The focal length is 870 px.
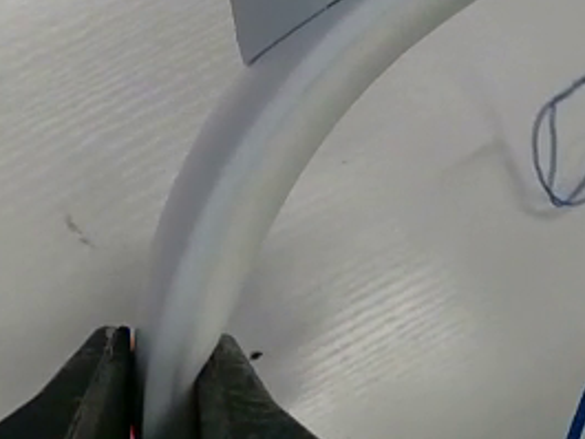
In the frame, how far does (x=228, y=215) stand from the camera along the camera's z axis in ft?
0.386

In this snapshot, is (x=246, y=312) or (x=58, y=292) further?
(x=246, y=312)

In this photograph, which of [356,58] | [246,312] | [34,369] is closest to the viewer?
[356,58]

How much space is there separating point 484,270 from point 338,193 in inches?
2.78

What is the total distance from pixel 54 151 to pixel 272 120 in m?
0.181

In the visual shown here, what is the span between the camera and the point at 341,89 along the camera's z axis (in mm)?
117

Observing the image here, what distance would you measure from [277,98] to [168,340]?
0.121 feet

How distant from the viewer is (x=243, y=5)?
0.130m

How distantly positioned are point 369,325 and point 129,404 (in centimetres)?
21.0

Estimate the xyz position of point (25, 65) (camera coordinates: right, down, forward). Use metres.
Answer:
(-0.088, -0.051, 0.277)

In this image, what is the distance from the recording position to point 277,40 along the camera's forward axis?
129 millimetres

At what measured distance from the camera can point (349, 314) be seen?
0.327 m

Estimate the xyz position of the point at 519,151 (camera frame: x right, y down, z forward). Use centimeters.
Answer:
(8.9, -2.7, 35.6)

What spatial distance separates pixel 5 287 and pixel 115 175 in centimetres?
5.3

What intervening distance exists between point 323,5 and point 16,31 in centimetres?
18.2

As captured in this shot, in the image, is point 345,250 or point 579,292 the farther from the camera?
point 579,292

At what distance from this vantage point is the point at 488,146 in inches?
13.77

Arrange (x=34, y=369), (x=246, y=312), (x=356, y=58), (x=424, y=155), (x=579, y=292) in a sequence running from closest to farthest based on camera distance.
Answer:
(x=356, y=58), (x=34, y=369), (x=246, y=312), (x=424, y=155), (x=579, y=292)

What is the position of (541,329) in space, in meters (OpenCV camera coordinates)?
(0.100, 0.045, 0.362)

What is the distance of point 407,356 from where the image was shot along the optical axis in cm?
33.8

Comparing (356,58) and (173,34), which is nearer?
(356,58)

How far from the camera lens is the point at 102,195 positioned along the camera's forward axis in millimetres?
288

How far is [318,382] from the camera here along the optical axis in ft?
1.058
